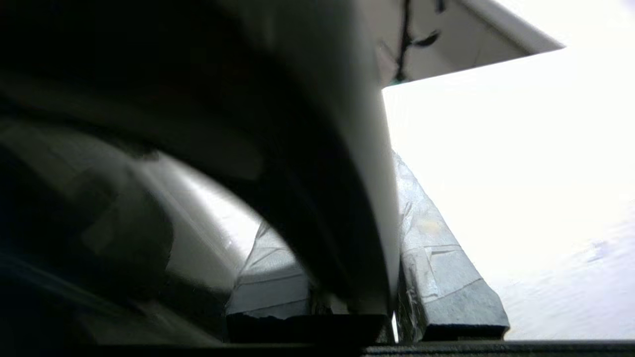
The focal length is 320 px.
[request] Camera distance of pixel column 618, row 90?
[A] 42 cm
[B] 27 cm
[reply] A
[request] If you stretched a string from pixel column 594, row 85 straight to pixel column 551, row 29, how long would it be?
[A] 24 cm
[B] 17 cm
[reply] B
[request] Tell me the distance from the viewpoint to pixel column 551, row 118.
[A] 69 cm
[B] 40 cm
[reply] B
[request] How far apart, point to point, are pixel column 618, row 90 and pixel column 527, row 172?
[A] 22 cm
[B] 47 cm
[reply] A
